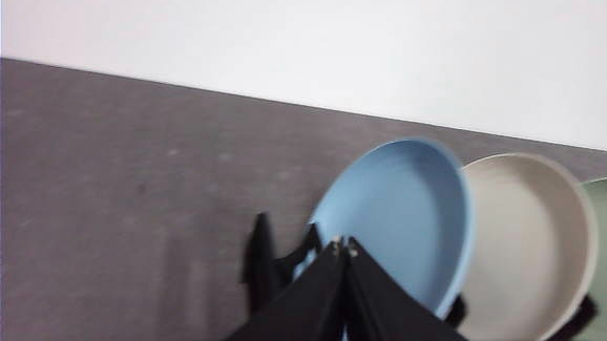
Input: By how much, and which way, is the blue plate at pixel (404, 209) off to the side of the gripper in centimeters? Round it.
Output: 6 cm right.
Input: In the direction the gripper is pointing, how far off is the blue plate at pixel (404, 209) in centimeters? Round it.
Output: 28 cm.
